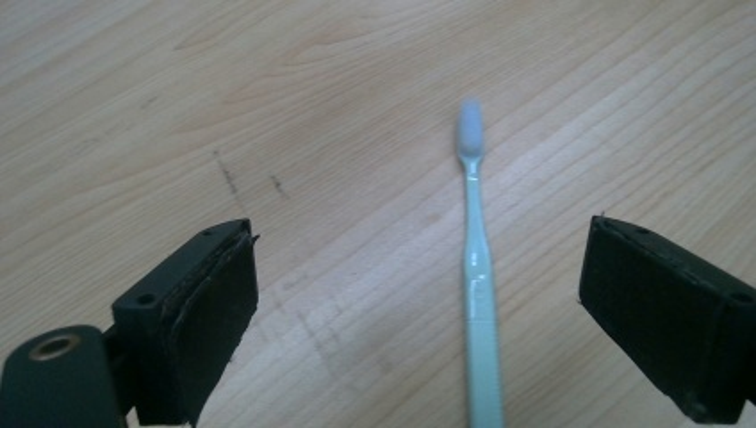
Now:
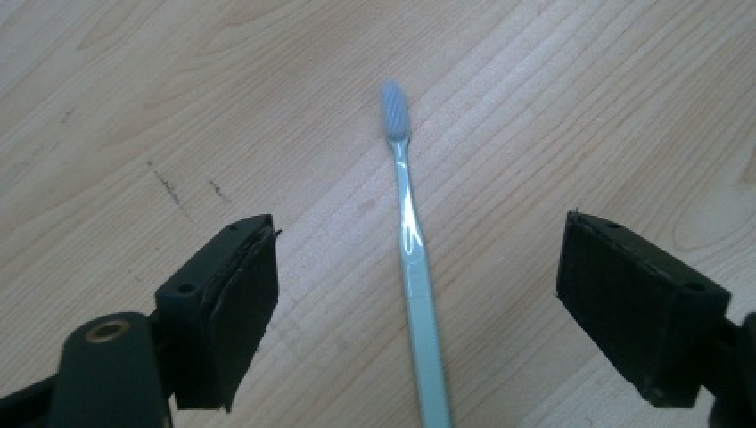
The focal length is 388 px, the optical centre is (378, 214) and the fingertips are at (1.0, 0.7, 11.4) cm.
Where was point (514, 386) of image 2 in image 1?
out of view
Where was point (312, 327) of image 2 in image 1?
[355, 341]
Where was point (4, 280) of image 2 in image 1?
[38, 248]
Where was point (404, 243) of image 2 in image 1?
[468, 260]
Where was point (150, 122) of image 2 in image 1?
[225, 116]
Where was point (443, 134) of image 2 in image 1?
[515, 159]
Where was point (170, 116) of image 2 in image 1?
[245, 113]
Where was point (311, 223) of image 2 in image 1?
[369, 230]
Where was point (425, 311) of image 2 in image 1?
[487, 336]
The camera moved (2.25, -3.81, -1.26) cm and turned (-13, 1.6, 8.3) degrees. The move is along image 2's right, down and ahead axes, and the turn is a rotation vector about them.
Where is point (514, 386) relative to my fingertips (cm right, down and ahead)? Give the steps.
Same point in image 1: out of view, so can't triangulate
Depth ≈ 17.6 cm
Right of the camera = (x - centre x) · depth / focal length = (514 - 378) · 17.6 / 388 = 6.2 cm
Down from the camera = (y - centre y) · depth / focal length = (386 - 214) · 17.6 / 388 = 7.8 cm
From the fingertips = (right, down, depth) - fingertips = (6.2, 7.8, 17.6) - (1.0, 0.7, 11.4) = (5.2, 7.1, 6.2) cm
Between the fingers? no
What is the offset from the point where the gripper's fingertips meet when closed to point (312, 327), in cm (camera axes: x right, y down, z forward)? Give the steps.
Same point in image 1: (355, 341)
Lens distortion: small
Corrected for the turn = (355, 341) rotated by (13, -1.6, -8.3) degrees = (357, 252)
Shift in y = 252 - 327 = -75 px
Pixels from centre = 252 - 214 = 38 px
Depth = (focal length · move down - pixels from centre · move ahead) / shift = (388 · (-3.81) - 38 · (-1.26)) / (-75) = (-1478.28 - (-47.88)) / (-75) = -1430.4 / (-75) = 19.1 cm
Right of the camera = (x - centre x) · depth / focal length = (312 - 378) · 19.1 / 388 = -3.2 cm
Down from the camera = (y - centre y) · depth / focal length = (327 - 214) · 19.1 / 388 = 5.6 cm
From the fingertips = (right, down, depth) - fingertips = (-3.2, 5.6, 19.1) - (1.0, 0.7, 11.4) = (-4.2, 4.9, 7.7) cm
Between the fingers? no
